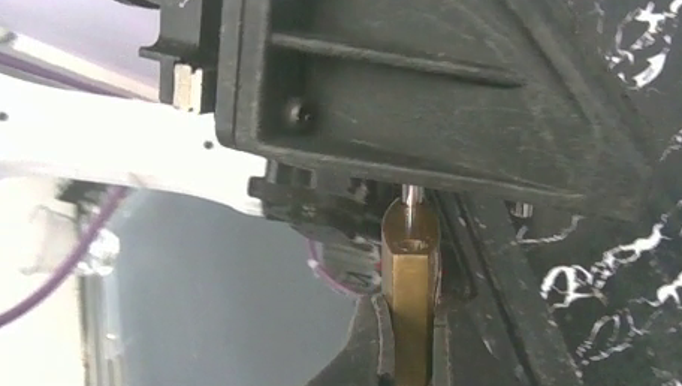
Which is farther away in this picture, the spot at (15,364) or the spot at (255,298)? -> The spot at (15,364).
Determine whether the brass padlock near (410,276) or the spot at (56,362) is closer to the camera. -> The brass padlock near (410,276).
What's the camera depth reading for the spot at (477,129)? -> 13.1 cm.
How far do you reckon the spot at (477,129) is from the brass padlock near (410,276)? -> 3.3 cm.
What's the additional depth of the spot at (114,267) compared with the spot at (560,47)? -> 77.9 cm.
